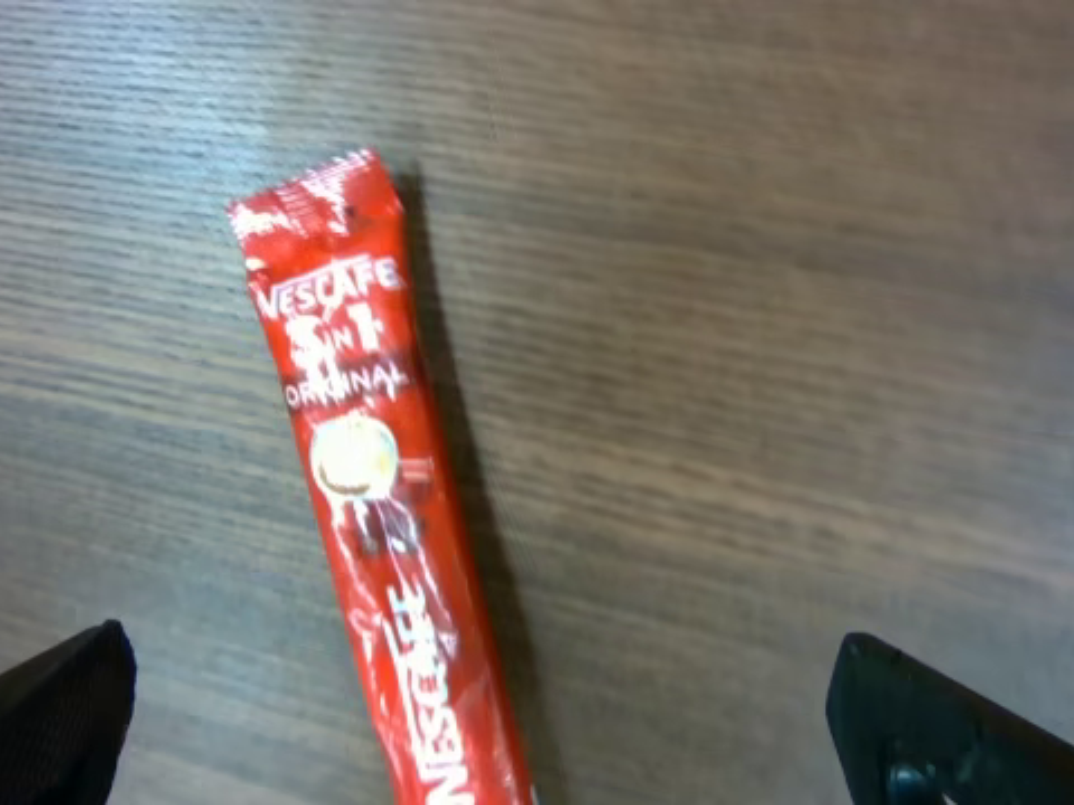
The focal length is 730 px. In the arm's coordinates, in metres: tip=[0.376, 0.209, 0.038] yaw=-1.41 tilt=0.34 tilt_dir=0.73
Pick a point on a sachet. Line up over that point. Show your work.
Sachet: pixel (381, 515)
Spot straight below the gripper: (529, 541)
Error right in the image ≈ -0.026 m
Error up in the image ≈ 0.007 m
Image right, in the arm's axes = (cos(yaw), sin(yaw)) = (cos(-1.41), sin(-1.41)) = (0.160, -0.987)
Image up, in the arm's axes = (-sin(yaw), cos(yaw)) = (0.987, 0.160)
Move = error right × image right + error up × image up = -0.026 × (0.160, -0.987) + 0.007 × (0.987, 0.160) = (0.003, 0.027) m
New position = tip + move = (0.376, 0.209) + (0.003, 0.027) = (0.379, 0.236) m
Distance to move = √(0.003² + 0.027²) = 0.027 m
Lined up before moving (within 0.02 m)? 0.027 ≥ 0.02, so no
